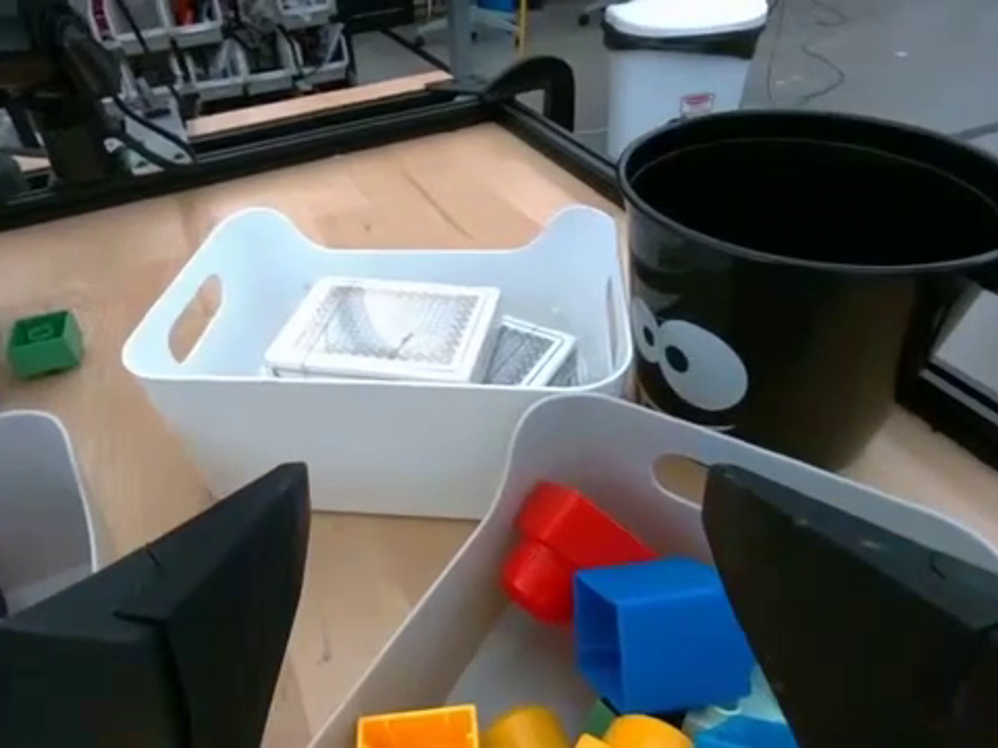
What vertical jog, in the gripper's frame, puts the fingertips in line with the white block tray located at <487, 522>?
A. up by 6.1cm
B. down by 6.1cm
B
